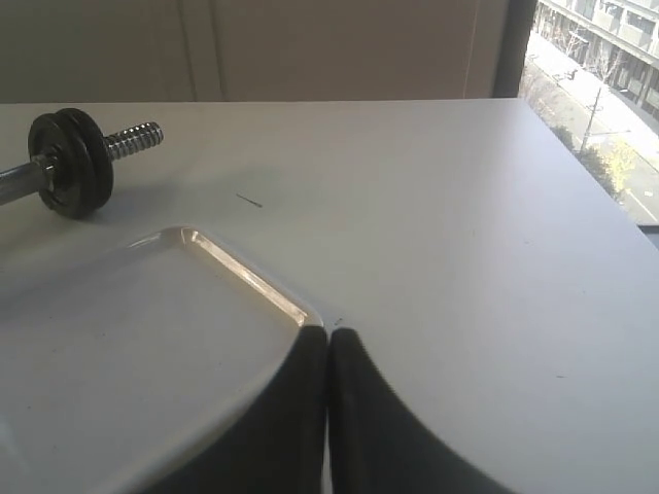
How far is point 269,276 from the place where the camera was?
0.385 meters

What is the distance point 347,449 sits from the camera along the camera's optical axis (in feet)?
0.239

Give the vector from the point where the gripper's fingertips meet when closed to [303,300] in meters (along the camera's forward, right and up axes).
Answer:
(0.250, -0.018, -0.023)

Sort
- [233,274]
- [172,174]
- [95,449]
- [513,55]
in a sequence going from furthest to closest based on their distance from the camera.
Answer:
[513,55] > [172,174] > [233,274] > [95,449]

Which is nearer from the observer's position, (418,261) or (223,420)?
(223,420)

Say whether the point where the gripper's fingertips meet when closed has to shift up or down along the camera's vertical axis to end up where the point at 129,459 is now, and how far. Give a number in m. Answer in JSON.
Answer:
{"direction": "down", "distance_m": 0.093}

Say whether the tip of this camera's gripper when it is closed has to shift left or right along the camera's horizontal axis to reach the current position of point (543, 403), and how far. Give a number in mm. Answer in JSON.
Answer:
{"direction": "right", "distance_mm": 123}

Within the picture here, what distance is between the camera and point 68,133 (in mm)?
415

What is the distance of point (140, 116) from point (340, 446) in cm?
66.4

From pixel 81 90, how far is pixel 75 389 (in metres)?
0.609

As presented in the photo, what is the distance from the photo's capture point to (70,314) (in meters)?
0.365

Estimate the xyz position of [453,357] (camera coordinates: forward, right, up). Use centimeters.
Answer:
(32.2, 7.9, -8.4)

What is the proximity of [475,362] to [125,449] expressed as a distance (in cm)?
20.9

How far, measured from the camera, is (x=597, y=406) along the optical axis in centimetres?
29.1

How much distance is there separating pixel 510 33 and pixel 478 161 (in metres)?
0.396

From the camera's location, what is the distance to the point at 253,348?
1.092ft

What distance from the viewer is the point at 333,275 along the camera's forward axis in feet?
1.288

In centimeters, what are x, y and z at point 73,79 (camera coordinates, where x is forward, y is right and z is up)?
(77.5, -38.5, 22.0)

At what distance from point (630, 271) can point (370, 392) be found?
375 millimetres

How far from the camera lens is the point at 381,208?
47.1 centimetres

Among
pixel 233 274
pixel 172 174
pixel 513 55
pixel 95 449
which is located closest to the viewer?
pixel 95 449

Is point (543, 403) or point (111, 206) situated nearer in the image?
point (543, 403)

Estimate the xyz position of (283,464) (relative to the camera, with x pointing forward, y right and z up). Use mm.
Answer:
(63, -6, -30)

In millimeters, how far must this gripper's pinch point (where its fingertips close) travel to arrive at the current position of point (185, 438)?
197

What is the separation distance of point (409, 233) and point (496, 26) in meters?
0.540

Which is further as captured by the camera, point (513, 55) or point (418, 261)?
point (513, 55)

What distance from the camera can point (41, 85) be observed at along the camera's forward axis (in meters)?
0.775
